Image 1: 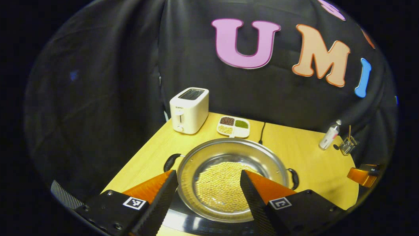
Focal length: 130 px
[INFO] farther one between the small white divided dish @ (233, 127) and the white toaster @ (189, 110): the small white divided dish
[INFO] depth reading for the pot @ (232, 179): 296mm
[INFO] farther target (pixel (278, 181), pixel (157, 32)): pixel (157, 32)
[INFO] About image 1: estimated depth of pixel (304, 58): 391mm
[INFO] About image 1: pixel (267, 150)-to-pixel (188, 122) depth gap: 180mm
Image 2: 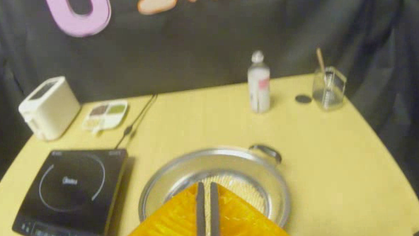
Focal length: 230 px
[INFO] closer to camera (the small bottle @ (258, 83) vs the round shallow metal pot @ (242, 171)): the round shallow metal pot
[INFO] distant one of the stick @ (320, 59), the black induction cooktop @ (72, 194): the stick
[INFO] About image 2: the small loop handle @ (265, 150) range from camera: 523mm
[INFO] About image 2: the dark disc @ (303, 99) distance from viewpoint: 687mm
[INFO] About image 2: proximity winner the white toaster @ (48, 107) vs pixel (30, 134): the white toaster @ (48, 107)
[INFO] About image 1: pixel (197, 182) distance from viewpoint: 285mm
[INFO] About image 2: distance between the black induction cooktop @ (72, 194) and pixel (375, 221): 637mm
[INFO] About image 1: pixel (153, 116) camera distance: 827mm
